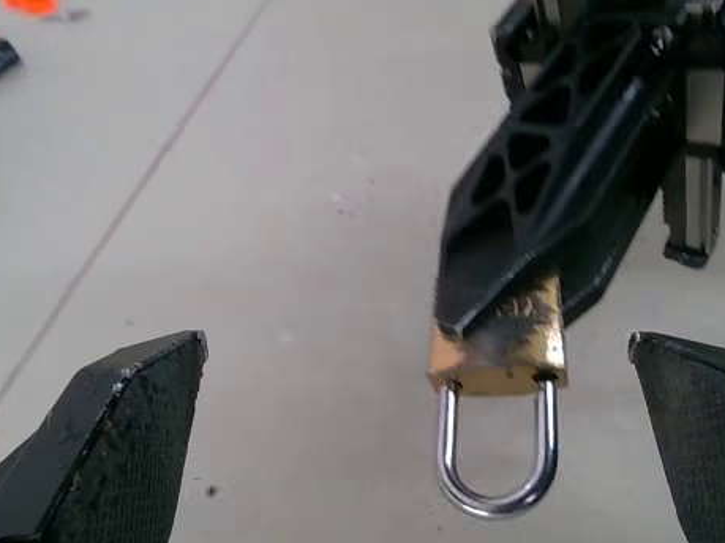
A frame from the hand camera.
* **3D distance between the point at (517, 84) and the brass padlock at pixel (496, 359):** 0.08 metres.
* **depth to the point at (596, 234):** 0.11 metres.
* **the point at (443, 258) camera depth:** 0.11 metres.
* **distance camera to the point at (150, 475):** 0.08 metres.
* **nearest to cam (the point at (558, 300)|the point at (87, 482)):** The point at (87, 482).
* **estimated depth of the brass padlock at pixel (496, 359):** 0.10 metres.
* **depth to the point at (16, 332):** 0.25 metres.
